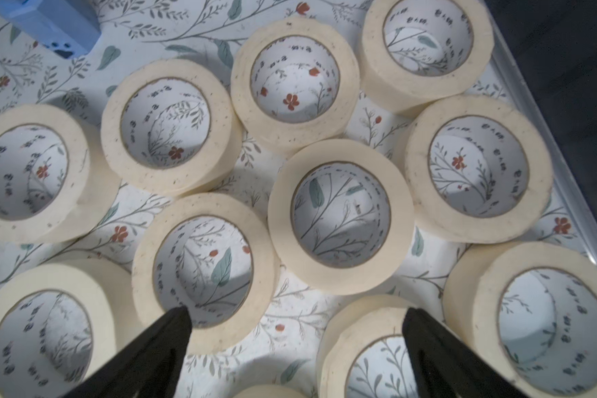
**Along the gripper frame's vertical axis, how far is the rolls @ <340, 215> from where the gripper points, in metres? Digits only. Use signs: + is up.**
-0.032

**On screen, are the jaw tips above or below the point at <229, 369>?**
above

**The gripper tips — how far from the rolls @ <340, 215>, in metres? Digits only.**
0.136

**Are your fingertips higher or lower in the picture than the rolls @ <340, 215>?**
lower

